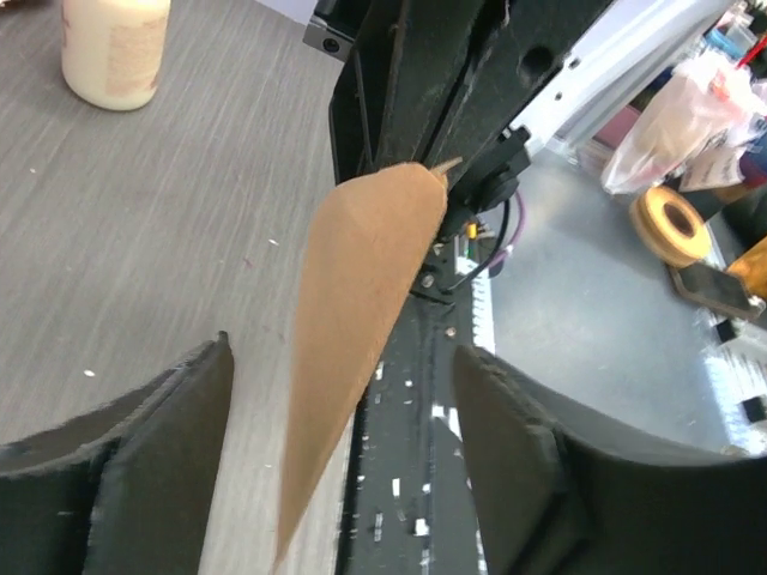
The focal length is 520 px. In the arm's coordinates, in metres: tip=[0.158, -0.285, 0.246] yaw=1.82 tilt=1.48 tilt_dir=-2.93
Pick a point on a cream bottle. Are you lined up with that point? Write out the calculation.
Cream bottle: pixel (114, 29)
Going straight down, the gripper lands at: (204, 511)
Offset right in the picture ≈ -0.134 m
Offset up in the picture ≈ 0.315 m
Picture right, in the arm's axes = (cos(yaw), sin(yaw)) = (cos(1.82), sin(1.82)) = (-0.247, 0.969)
Picture up, in the arm's axes = (-sin(yaw), cos(yaw)) = (-0.969, -0.247)
Move = offset right × picture right + offset up × picture up = -0.134 × (-0.247, 0.969) + 0.315 × (-0.969, -0.247) = (-0.272, -0.208) m
Target = tip + move = (0.158, -0.285) + (-0.272, -0.208) = (-0.114, -0.493) m
Length of the move = √((-0.272)² + (-0.208)²) = 0.342 m
Lined up (within 0.02 m)? 0.342 ≥ 0.02, so no
